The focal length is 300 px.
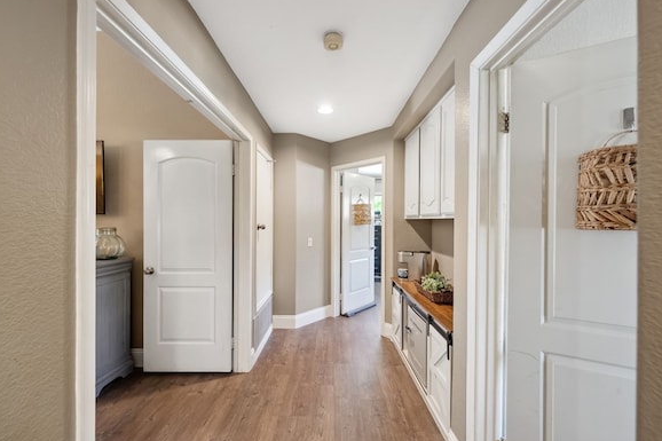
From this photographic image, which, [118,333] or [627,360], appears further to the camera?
[118,333]

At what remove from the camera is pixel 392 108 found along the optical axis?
287cm

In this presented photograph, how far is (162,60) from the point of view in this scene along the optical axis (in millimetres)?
1259

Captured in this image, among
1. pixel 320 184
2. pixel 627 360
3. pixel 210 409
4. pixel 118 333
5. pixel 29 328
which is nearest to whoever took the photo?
pixel 29 328

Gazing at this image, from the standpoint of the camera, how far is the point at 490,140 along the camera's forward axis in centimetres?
138

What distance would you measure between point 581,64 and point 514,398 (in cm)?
140

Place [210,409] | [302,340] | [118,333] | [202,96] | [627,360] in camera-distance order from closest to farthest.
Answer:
[627,360] → [202,96] → [210,409] → [118,333] → [302,340]

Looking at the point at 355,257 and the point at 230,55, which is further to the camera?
the point at 355,257

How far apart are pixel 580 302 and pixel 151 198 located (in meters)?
2.85

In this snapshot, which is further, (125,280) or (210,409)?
(125,280)

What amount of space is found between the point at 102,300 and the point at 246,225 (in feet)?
4.05

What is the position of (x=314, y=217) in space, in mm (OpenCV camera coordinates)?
(-225, -45, 3896)

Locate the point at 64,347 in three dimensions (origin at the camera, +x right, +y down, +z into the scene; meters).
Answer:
(-0.71, 0.34, 0.77)

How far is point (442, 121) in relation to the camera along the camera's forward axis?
2.24 metres

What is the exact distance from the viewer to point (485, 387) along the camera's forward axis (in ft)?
4.54

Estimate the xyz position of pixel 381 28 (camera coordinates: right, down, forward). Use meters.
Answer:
(0.28, -1.09, 1.68)

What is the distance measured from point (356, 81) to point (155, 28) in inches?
58.5

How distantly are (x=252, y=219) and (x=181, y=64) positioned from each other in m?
1.53

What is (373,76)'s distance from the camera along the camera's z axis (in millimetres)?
2243

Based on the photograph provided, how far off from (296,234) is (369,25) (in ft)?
8.03

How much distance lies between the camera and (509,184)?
1333mm

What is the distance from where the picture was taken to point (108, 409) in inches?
80.0

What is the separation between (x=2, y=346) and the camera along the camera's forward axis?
2.05 ft
